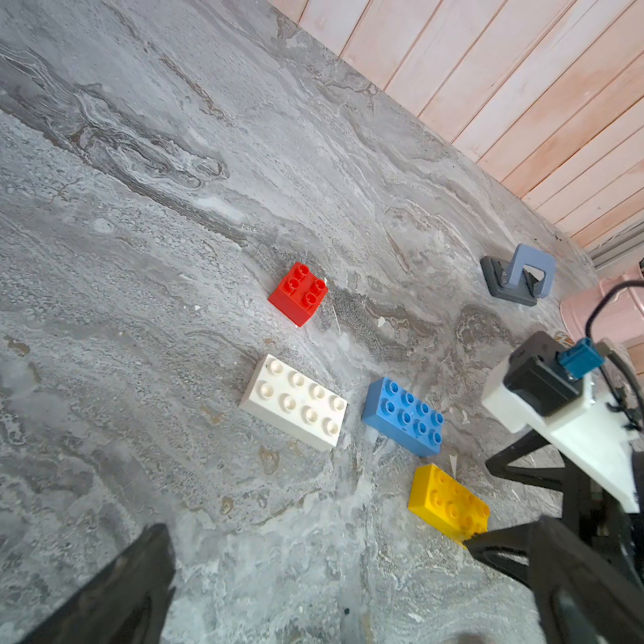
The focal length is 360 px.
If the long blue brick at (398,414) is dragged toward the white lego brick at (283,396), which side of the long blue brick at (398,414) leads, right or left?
Left
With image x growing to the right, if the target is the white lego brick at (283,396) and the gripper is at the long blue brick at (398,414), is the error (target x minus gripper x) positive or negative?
Negative
